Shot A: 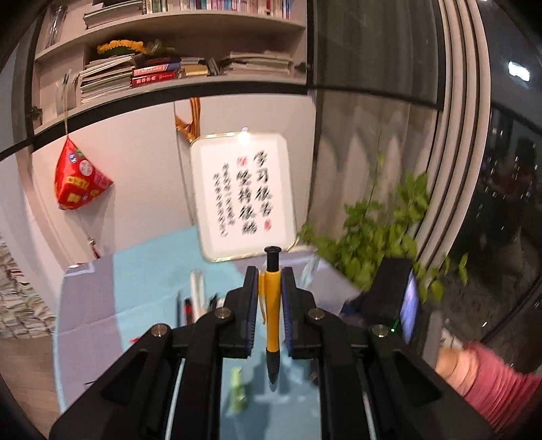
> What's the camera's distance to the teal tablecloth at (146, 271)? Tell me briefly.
Roughly 35.8 cm from the viewpoint.
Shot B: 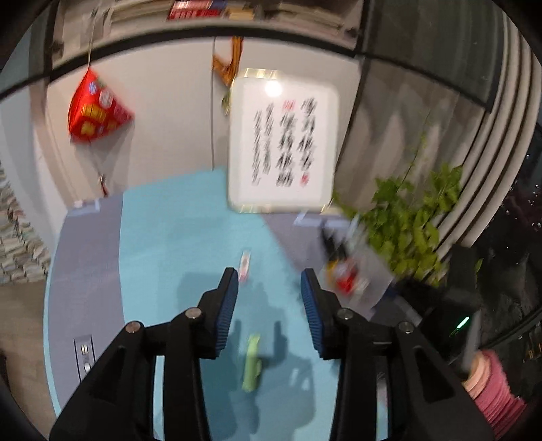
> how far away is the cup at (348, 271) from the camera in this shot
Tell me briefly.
15.6 cm, roughly.
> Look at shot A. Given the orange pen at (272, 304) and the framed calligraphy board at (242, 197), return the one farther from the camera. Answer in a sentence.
The framed calligraphy board lies farther out.
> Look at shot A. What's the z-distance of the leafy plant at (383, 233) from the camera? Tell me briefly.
Looks like 62.4 cm.
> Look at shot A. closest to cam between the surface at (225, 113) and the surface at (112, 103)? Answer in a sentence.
The surface at (112, 103) is nearer the lens.
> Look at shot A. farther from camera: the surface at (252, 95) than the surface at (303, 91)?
No
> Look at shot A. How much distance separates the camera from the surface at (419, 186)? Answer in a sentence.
That's 53.3 cm.
